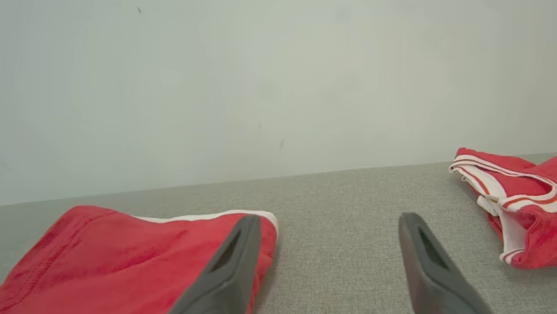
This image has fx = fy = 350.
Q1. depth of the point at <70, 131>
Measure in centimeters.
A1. around 73.8 cm

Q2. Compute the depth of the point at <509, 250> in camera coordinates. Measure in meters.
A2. around 0.225 m

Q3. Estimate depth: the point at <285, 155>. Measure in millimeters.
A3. around 664 mm

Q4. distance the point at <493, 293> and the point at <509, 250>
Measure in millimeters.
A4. around 37 mm

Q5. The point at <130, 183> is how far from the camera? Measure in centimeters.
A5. around 74.9 cm

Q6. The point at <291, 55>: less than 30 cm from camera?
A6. no

